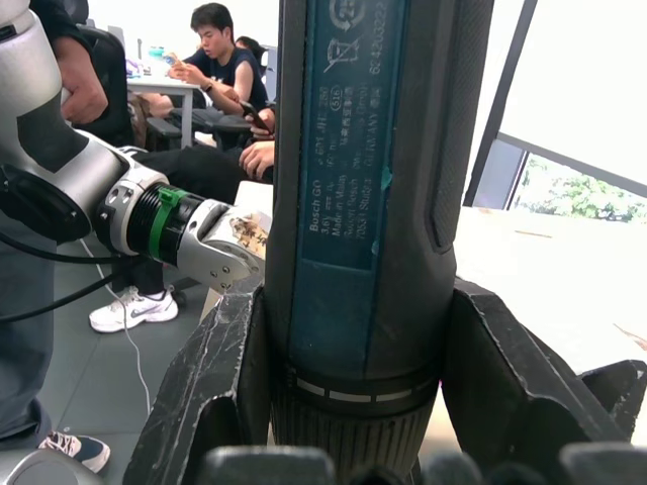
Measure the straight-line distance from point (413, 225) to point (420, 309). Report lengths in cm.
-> 1.6 cm
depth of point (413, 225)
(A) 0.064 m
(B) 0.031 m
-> A
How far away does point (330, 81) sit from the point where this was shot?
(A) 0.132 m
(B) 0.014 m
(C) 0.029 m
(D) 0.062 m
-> D
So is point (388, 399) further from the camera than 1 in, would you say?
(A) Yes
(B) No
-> A
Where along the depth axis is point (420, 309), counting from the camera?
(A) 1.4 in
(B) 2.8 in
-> B
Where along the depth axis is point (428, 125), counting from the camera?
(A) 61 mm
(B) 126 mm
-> A
